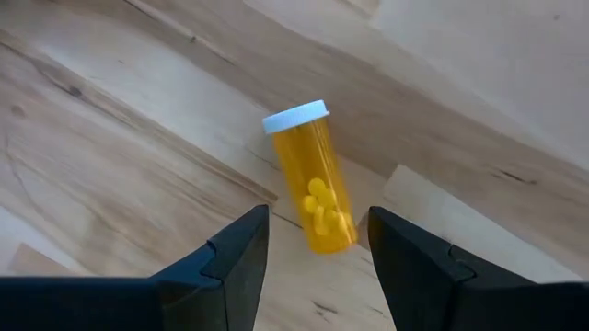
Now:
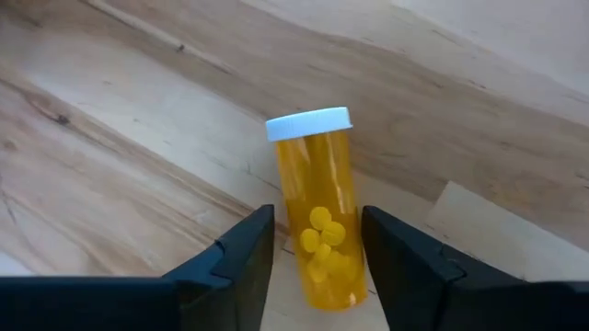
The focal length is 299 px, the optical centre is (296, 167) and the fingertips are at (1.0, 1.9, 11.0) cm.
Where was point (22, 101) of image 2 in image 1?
[33, 71]
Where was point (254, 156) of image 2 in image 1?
[251, 137]
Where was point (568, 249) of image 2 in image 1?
[477, 216]
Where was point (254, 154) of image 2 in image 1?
[251, 135]
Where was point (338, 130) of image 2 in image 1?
[319, 118]
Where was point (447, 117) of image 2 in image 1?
[401, 116]
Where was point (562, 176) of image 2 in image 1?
[476, 164]
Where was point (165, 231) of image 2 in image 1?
[169, 195]
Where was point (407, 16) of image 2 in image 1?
[378, 35]
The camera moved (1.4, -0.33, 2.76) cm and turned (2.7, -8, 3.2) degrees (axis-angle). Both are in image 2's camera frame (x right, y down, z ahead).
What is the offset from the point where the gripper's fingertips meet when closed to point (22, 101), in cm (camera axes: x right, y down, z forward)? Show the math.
Same point in image 1: (33, 71)
Lens distortion: small
Corrected for the turn = (33, 71) rotated by (-2.7, 8, -3.2) degrees = (98, 107)
Disparity in x = 98 − 22 = 76 px
Pixels from centre = 98 − 296 = -198 px
Depth = (focal length × move right − pixels from centre × move ahead) ÷ disparity = (299 × 1.4 − (-198) × 2.76) ÷ 76 = (418.6 − (-546.48)) ÷ 76 = 965.08 ÷ 76 = 12.7 cm
Right of the camera ≈ -11.8 cm
Down from the camera ≈ -2.9 cm
From the fingertips = (right, down, depth) − fingertips = (-11.8, -2.9, 12.7) − (1.0, 1.9, 11.0) = (-12.8, -4.8, 1.7) cm
Between the fingers? no
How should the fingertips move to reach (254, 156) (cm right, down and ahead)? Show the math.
Same point in image 1: (251, 137)
Lens distortion: small
Corrected for the turn = (251, 137) rotated by (-2.7, 8, -3.2) degrees = (292, 153)
Disparity in x = 292 − 254 = 38 px
Pixels from centre = 292 − 296 = -4 px
Depth = (focal length × move right − pixels from centre × move ahead) ÷ disparity = (299 × 1.4 − (-4) × 2.76) ÷ 38 = (418.6 − (-11.04)) ÷ 38 = 429.64 ÷ 38 = 11.3 cm
Right of the camera = (x − centre x) × depth ÷ focal length = (254 − 296) × 11.3 ÷ 299 = -1.6 cm
Down from the camera = (y − centre y) × depth ÷ focal length = (156 − 167) × 11.3 ÷ 299 = -0.4 cm
From the fingertips = (right, down, depth) − fingertips = (-1.6, -0.4, 11.3) − (1.0, 1.9, 11.0) = (-2.6, -2.3, 0.3) cm
Between the fingers? no
